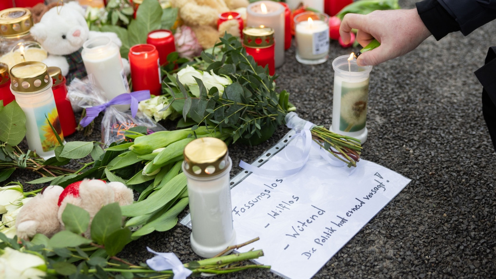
### Before I go further, how long is the candle with sunflower image at pixel column 37, row 106?
[A] 0.08 m [B] 0.16 m
B

### Does the candle with sunflower image at pixel column 37, row 106 measure less than 0.034 m from side to side?
[A] Yes [B] No
B

### Do you know how wide the candle with dandelion image at pixel column 350, row 97 is?
[A] 0.08 m [B] 0.06 m
B

### Which is closer to where the photo was taken from, the gold candle lid at pixel column 206, row 157 or the candle with sunflower image at pixel column 37, row 106?
[A] the candle with sunflower image [B] the gold candle lid
B

